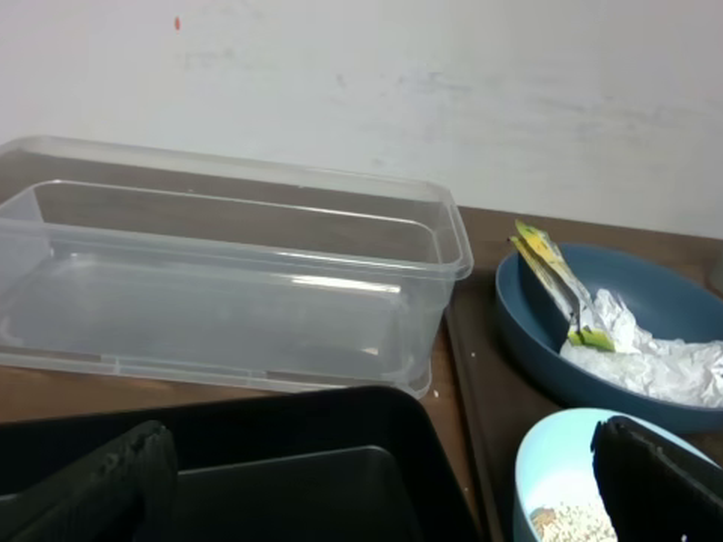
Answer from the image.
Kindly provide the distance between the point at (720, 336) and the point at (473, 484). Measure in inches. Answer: 9.7in.
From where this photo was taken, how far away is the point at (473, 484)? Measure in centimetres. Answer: 27.5cm.
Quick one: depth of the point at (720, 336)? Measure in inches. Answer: 14.5in.
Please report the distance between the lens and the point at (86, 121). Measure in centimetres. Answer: 56.6cm.
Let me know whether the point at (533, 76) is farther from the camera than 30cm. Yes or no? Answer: Yes.
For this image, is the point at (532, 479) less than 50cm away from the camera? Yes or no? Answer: Yes.
